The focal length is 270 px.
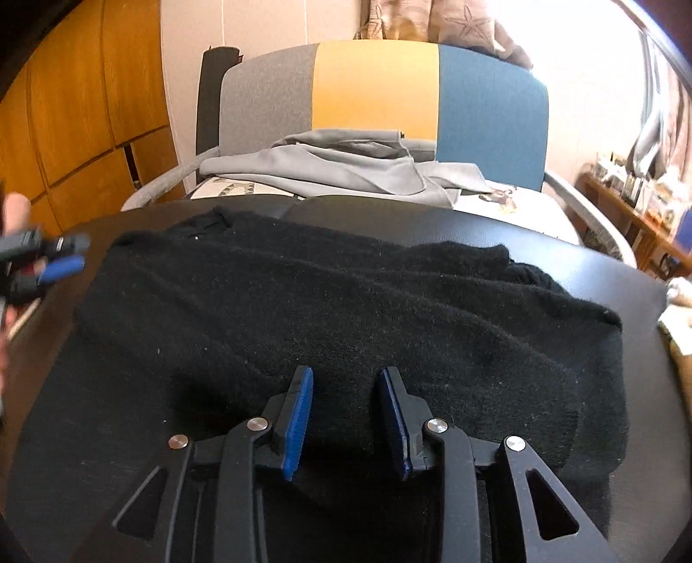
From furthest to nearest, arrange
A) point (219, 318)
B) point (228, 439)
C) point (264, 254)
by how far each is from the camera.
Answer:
1. point (264, 254)
2. point (219, 318)
3. point (228, 439)

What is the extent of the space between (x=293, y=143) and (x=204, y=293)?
0.71 meters

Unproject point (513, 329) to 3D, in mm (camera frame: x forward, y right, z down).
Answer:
(132, 97, 15)

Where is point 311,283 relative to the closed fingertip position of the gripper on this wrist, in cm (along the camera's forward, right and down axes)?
(1.9, -2.1, -4.8)

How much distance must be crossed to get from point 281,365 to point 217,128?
1.08m

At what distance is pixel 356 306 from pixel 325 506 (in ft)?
0.32

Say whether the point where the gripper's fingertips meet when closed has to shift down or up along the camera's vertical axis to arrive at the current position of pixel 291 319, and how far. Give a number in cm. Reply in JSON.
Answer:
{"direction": "up", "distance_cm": 2.8}

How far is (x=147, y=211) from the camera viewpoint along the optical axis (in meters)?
0.35

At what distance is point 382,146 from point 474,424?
675mm

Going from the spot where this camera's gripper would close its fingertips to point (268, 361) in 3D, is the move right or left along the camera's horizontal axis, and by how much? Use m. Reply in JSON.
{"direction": "left", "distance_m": 0.037}

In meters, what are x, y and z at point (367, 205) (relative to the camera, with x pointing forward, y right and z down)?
(0.295, 0.026, -0.114)

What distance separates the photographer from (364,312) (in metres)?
0.14

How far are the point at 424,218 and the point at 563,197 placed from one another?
0.63 m

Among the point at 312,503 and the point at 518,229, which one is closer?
the point at 312,503

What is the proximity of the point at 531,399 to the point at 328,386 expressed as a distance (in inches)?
3.82

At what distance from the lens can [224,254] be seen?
0.17 metres

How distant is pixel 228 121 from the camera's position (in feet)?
2.39

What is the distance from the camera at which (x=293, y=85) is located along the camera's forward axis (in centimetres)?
62.4

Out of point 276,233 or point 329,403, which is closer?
point 329,403

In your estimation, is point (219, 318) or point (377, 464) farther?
point (219, 318)

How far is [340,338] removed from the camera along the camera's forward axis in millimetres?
126

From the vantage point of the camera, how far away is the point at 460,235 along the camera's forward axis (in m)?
0.25

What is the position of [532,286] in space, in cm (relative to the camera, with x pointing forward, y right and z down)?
(14.5, 12.4, -1.1)

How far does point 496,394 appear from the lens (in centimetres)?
10.2

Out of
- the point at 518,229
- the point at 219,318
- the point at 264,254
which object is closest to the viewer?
the point at 219,318

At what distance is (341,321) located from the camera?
5.21 inches

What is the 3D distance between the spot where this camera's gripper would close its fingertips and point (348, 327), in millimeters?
25
